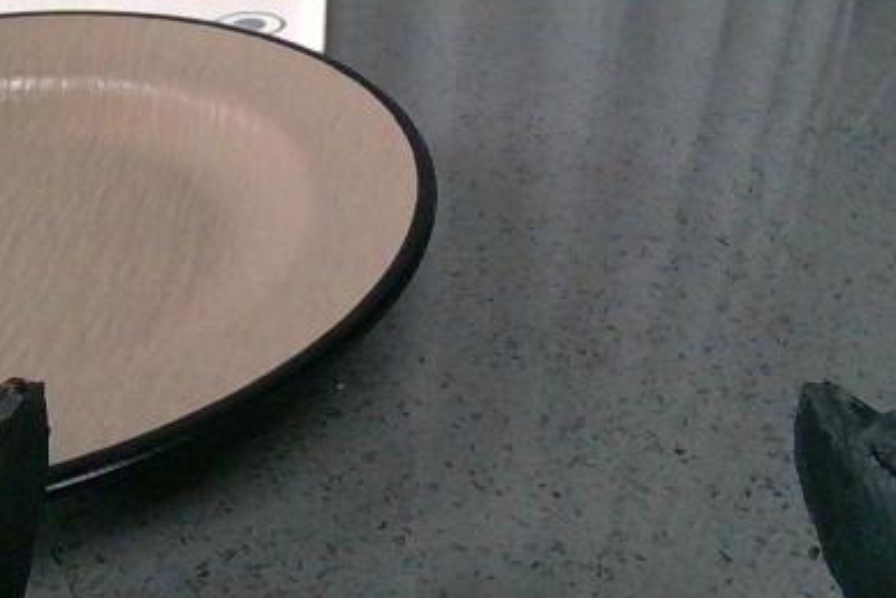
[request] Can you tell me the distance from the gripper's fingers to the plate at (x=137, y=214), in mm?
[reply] around 170 mm
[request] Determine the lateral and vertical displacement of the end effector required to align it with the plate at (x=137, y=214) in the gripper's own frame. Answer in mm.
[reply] 61 mm to the left / 63 mm down
